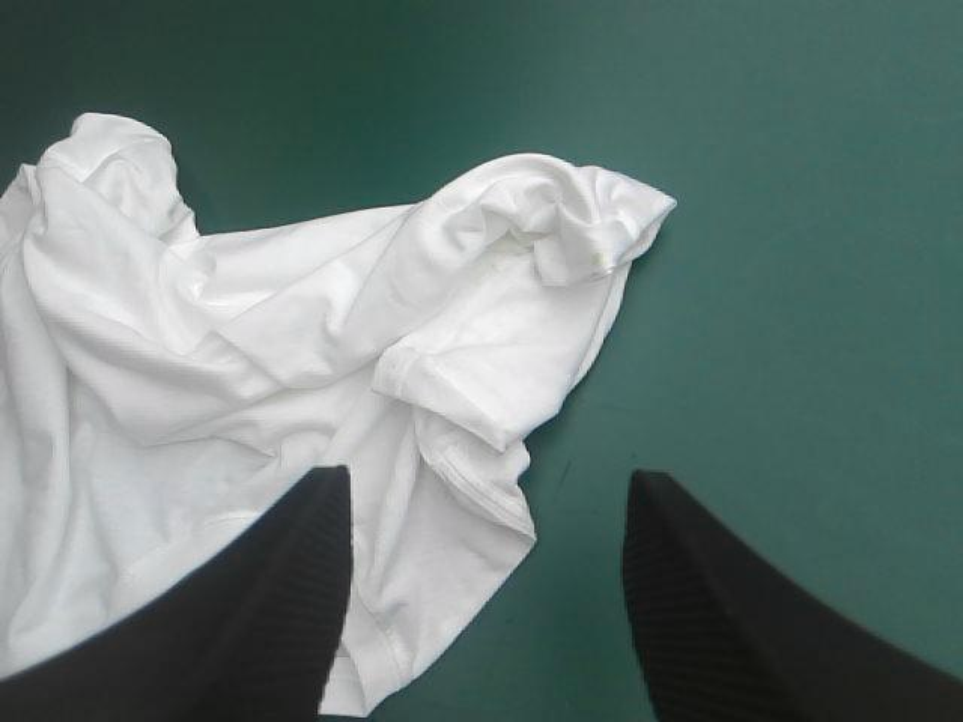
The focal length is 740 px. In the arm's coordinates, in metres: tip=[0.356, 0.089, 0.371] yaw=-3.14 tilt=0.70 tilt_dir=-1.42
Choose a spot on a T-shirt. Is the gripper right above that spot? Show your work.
T-shirt: pixel (270, 390)
Going straight down, the gripper lands at: (545, 565)
Offset right in the picture: about -0.159 m
Offset up in the picture: about 0.094 m
Picture right, in the arm's axes = (cos(yaw), sin(yaw)) = (cos(-3.14), sin(-3.14)) = (-1.000, -0.002)
Picture up, in the arm's axes = (-sin(yaw), cos(yaw)) = (0.002, -1.000)
Move = offset right * picture right + offset up * picture up = -0.159 * (-1.000, -0.002) + 0.094 * (0.002, -1.000) = (0.159, -0.094) m
Target = tip + move = (0.356, 0.089) + (0.159, -0.094) = (0.515, -0.005) m
Distance to move = sqrt(0.159^2 + (-0.094)^2) = 0.185 m
Lined up (within 0.02 m)? 0.185 >= 0.02, so no
